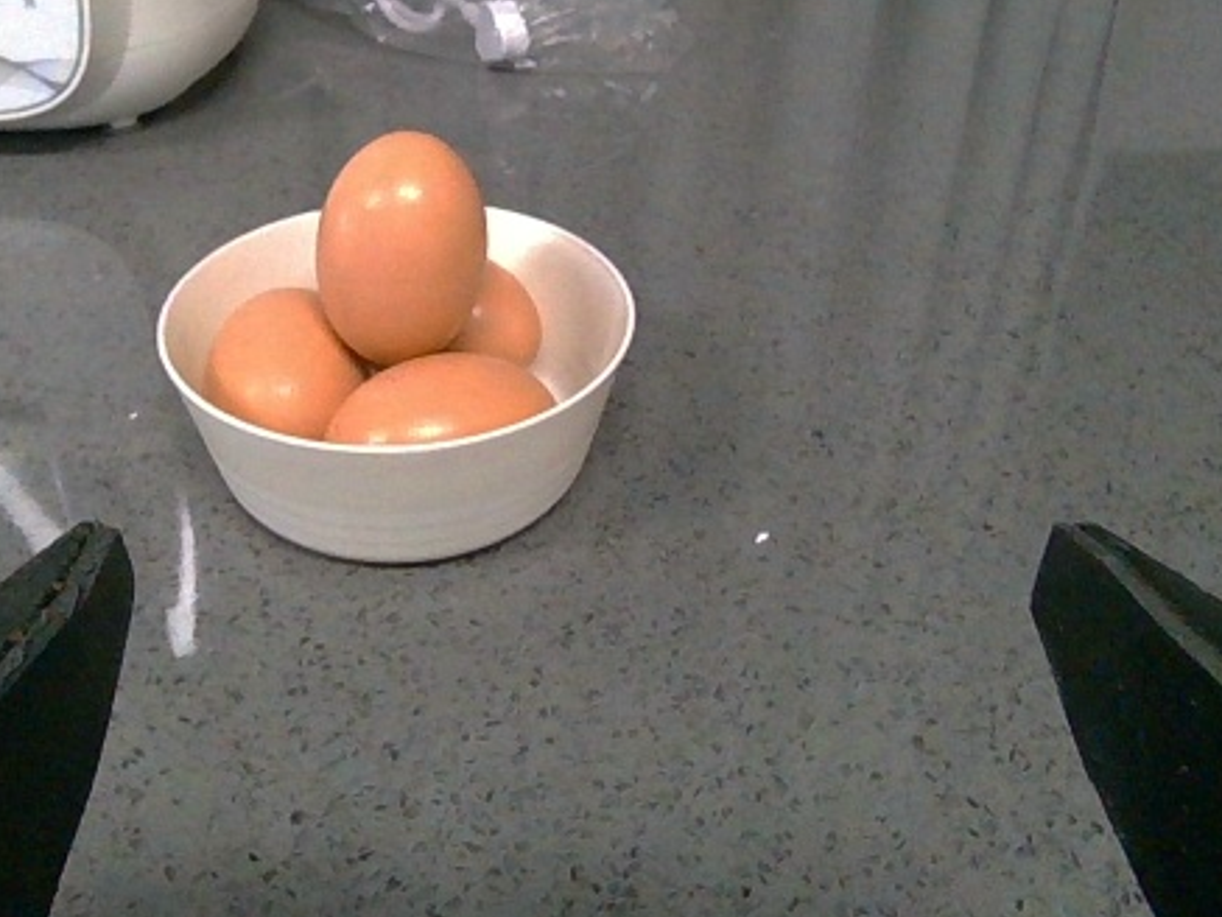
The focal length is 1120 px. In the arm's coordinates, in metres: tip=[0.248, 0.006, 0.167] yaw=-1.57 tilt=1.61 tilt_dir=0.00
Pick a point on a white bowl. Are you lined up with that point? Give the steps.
White bowl: pixel (401, 487)
Going straight down, the gripper lands: below the image
Offset right in the image ≈ -0.026 m
Offset up in the image ≈ 0.113 m
Image right, in the arm's axes = (cos(yaw), sin(yaw)) = (cos(-1.57), sin(-1.57)) = (0.001, -1.000)
Image up, in the arm's axes = (-sin(yaw), cos(yaw)) = (1.000, 0.001)
Move = offset right × image right + offset up × image up = -0.026 × (0.001, -1.000) + 0.113 × (1.000, 0.001) = (0.113, 0.026) m
New position = tip + move = (0.248, 0.006) + (0.113, 0.026) = (0.361, 0.032) m
Length of the move = √(0.113² + 0.026²) = 0.116 m
Lined up (within 0.02 m)? 0.116 ≥ 0.02, so no
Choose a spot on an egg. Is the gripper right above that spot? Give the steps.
Egg: pixel (401, 241)
Going straight down, the gripper lands: below the image
Offset right in the image ≈ -0.026 m
Offset up in the image ≈ 0.156 m
Image right, in the arm's axes = (cos(yaw), sin(yaw)) = (cos(-1.57), sin(-1.57)) = (0.001, -1.000)
Image up, in the arm's axes = (-sin(yaw), cos(yaw)) = (1.000, 0.001)
Move = offset right × image right + offset up × image up = -0.026 × (0.001, -1.000) + 0.156 × (1.000, 0.001) = (0.156, 0.026) m
New position = tip + move = (0.248, 0.006) + (0.156, 0.026) = (0.404, 0.032) m
Length of the move = √(0.156² + 0.026²) = 0.158 m
Lined up (within 0.02 m)? 0.158 ≥ 0.02, so no
